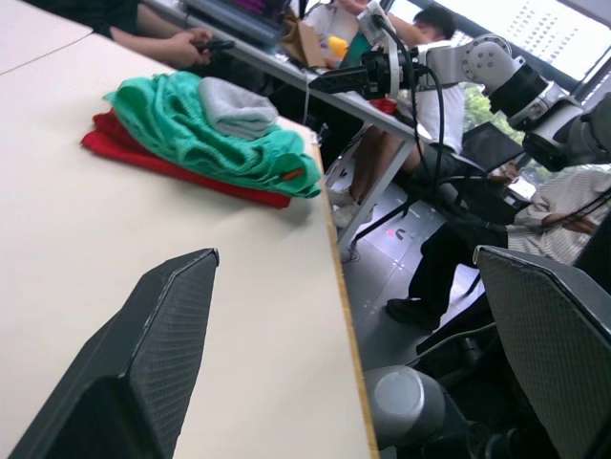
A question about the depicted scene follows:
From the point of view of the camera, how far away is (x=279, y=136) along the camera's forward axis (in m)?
0.47

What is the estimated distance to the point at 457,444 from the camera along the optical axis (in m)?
0.40

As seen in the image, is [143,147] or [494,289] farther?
[143,147]

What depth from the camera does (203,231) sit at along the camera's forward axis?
354 mm

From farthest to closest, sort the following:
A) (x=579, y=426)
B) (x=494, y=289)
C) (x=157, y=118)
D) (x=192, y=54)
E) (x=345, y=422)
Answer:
(x=192, y=54) > (x=157, y=118) > (x=345, y=422) > (x=494, y=289) > (x=579, y=426)

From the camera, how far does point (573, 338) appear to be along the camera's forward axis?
6.5 cm

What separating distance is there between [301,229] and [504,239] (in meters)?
0.86

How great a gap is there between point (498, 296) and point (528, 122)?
42.7 centimetres

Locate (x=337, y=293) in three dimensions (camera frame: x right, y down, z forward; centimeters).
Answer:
(3.1, 6.3, 37.1)

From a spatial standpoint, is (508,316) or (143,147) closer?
(508,316)

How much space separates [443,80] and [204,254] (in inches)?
17.87

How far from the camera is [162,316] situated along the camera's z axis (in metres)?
0.07

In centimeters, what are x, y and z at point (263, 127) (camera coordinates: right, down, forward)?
(-5.3, -12.8, 47.6)

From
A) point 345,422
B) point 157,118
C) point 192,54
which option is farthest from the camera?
point 192,54

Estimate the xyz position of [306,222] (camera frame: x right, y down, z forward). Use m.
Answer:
(0.001, -0.008, 0.450)

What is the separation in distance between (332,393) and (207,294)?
208 millimetres

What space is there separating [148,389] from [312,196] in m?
0.41

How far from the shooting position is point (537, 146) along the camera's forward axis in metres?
0.43

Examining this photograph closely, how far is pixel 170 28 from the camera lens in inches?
36.20

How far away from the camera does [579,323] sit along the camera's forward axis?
0.208 ft

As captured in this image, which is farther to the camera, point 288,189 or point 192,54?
point 192,54

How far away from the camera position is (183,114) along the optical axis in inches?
16.20

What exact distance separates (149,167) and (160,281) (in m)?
0.35
